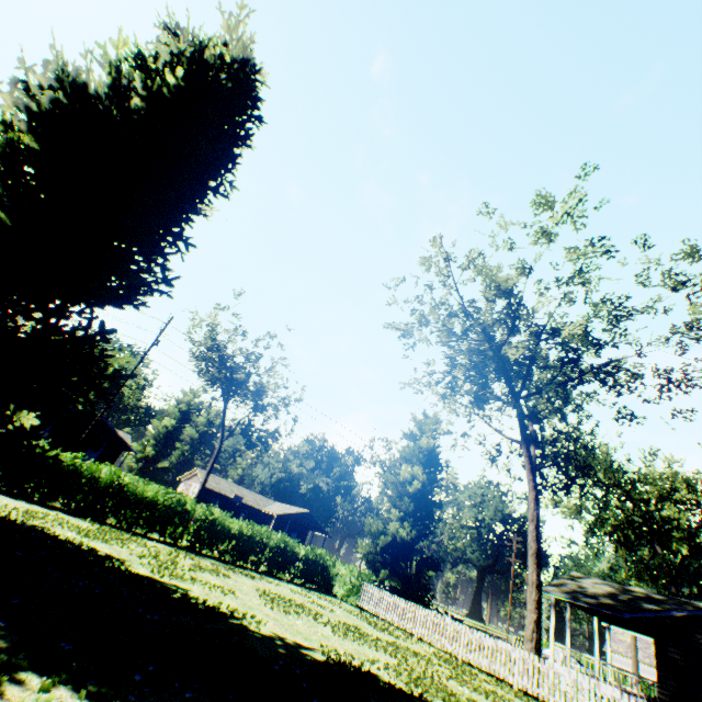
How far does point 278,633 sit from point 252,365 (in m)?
31.3

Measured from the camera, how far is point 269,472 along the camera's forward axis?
76.6 meters

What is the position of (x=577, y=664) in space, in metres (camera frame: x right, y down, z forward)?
(19.82, 27.41, 30.72)

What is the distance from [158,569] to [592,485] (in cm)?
4735

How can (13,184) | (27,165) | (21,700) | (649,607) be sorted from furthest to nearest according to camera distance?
(649,607) → (13,184) → (27,165) → (21,700)

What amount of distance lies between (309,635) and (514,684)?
10091 millimetres

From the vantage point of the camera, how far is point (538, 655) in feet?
49.8

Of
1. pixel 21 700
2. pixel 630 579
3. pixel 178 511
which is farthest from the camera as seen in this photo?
pixel 630 579

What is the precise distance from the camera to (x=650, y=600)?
21.3 m

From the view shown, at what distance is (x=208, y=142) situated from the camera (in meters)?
12.2

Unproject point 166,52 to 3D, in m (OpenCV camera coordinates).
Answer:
(-6.45, -10.43, 12.25)

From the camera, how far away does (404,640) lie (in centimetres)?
1547

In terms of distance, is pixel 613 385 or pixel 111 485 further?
pixel 613 385

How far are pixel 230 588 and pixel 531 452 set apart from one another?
17248mm

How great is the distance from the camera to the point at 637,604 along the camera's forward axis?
2056 cm

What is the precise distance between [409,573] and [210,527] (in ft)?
53.6

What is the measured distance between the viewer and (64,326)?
352 inches

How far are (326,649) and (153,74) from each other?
1965 cm

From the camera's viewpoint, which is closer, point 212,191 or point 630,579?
point 212,191

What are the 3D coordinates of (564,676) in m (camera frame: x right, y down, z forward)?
(8.01, 12.21, 13.18)

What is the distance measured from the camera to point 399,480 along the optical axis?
30391 mm

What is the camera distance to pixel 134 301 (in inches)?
497

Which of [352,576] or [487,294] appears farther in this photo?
[352,576]
